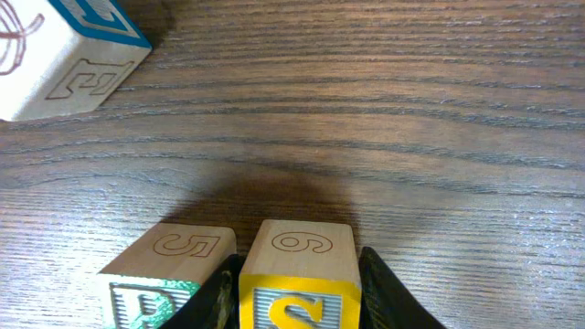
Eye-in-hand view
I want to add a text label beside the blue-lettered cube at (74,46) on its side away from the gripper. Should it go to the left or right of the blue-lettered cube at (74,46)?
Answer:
left
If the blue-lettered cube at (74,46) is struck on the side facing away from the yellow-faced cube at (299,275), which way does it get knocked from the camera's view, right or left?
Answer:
right
